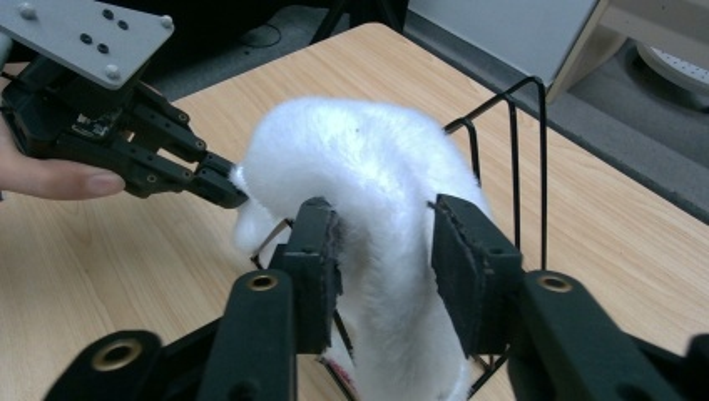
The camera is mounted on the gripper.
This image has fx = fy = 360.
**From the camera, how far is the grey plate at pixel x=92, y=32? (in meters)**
Looks like 0.168 m.

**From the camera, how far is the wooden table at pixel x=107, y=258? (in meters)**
Looks like 0.315 m.

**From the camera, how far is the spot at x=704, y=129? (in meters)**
Looks like 1.325 m.

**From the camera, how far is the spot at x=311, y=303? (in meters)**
Looks like 0.075 m.

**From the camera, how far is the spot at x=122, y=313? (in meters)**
Looks like 0.287 m.

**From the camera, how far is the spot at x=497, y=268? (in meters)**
Looks like 0.070 m.

